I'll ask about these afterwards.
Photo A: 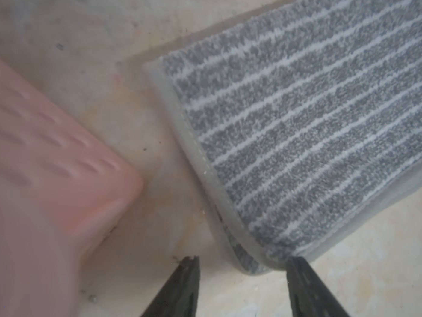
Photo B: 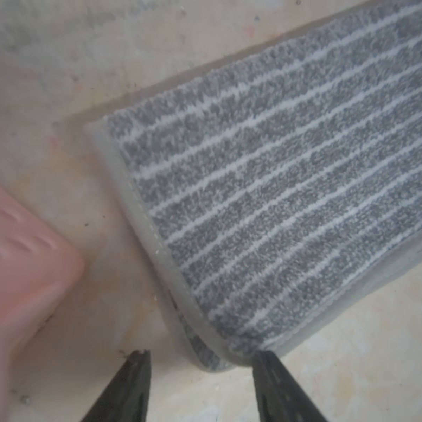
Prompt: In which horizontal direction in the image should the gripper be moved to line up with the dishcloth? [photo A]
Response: right

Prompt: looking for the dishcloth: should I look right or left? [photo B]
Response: right

